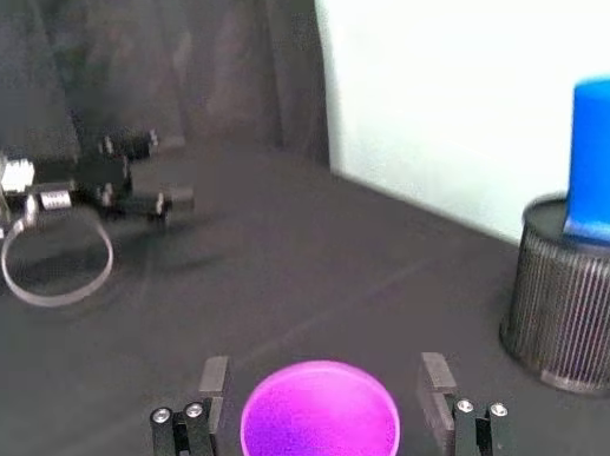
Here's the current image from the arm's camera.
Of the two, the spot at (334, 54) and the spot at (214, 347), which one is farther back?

Probably the spot at (334, 54).

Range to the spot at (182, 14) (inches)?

Approximately 31.4 in.

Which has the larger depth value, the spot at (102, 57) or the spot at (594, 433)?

The spot at (102, 57).

